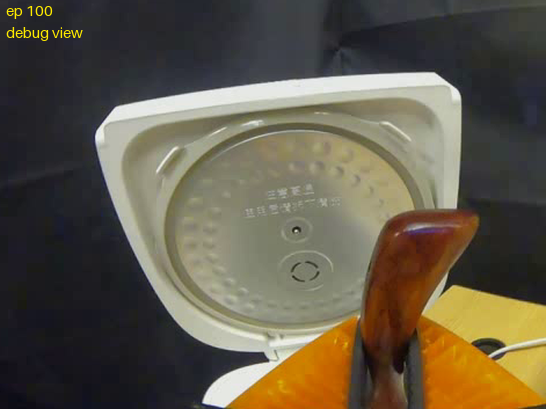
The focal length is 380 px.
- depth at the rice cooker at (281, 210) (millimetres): 258
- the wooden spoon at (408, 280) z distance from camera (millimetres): 100
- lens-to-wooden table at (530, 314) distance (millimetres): 455
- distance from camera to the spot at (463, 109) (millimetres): 602
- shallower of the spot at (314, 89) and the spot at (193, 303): spot at (314, 89)
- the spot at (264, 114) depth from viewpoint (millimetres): 214
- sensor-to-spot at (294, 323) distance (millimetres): 309
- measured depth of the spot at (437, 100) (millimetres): 217
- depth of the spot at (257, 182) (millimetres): 243
